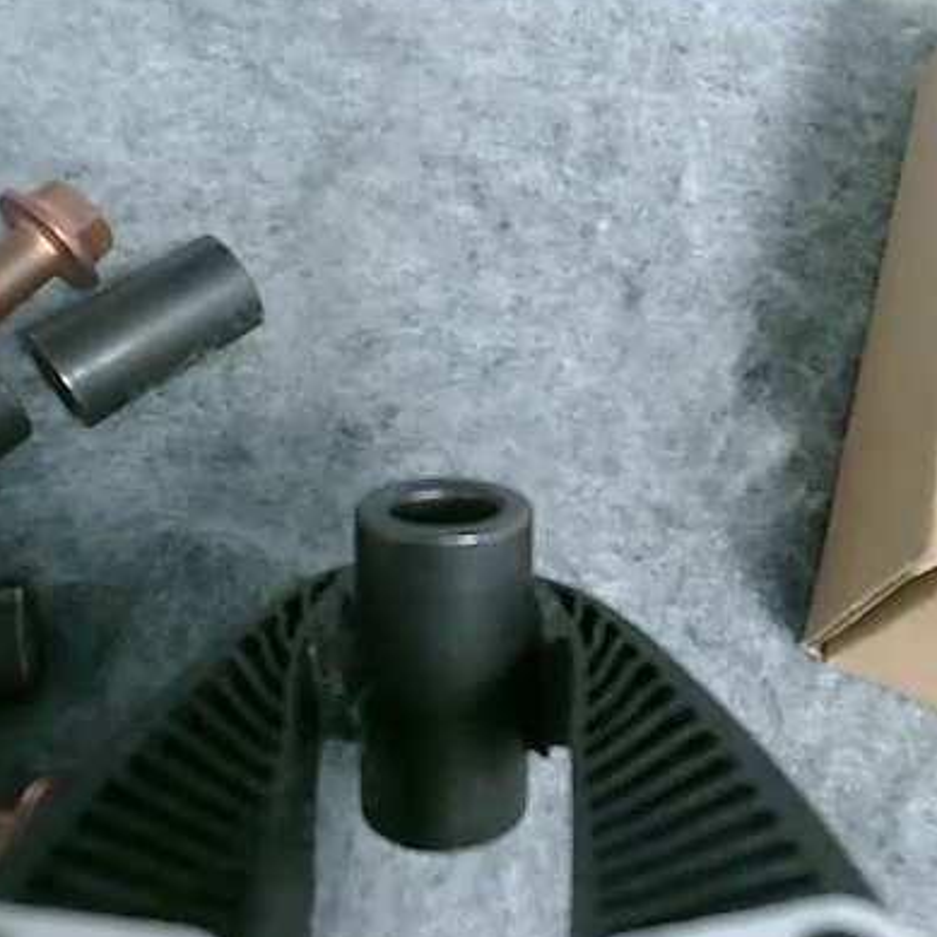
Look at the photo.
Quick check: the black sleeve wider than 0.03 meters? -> no
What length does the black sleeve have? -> around 0.040 meters
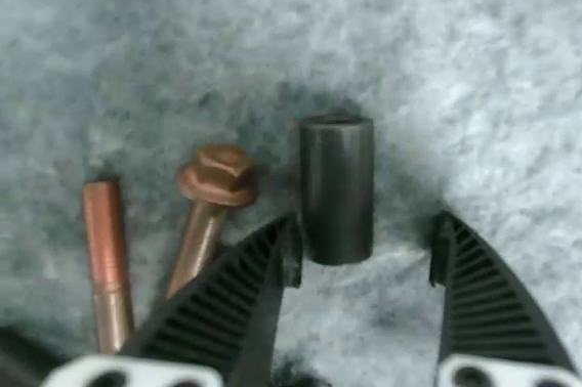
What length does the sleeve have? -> around 0.040 meters
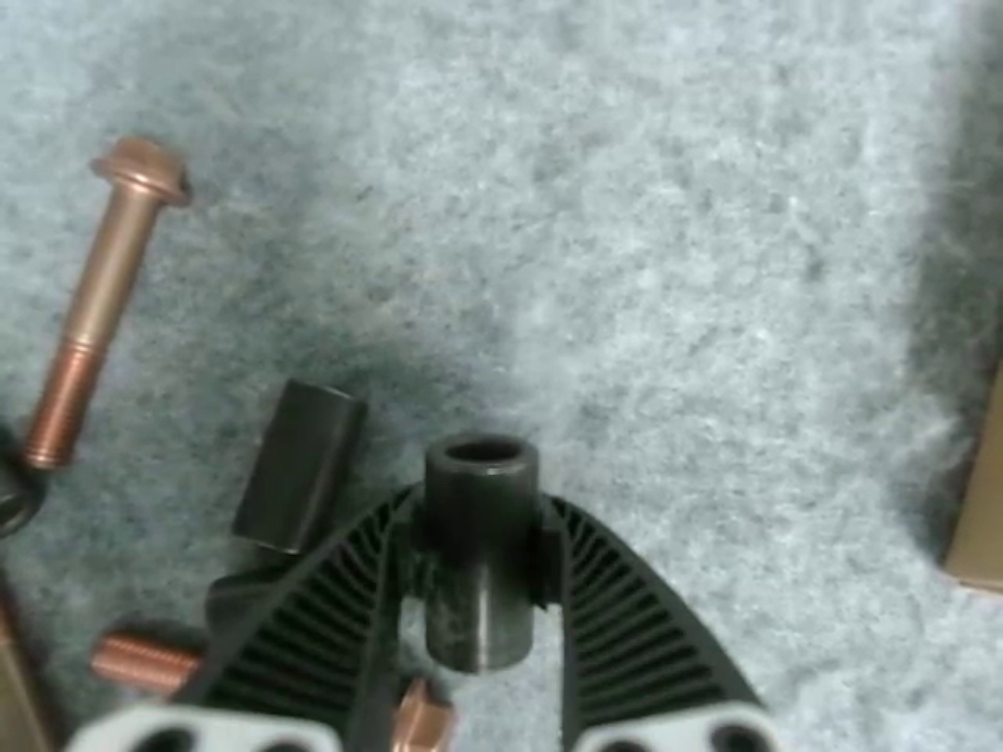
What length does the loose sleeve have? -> around 0.033 meters
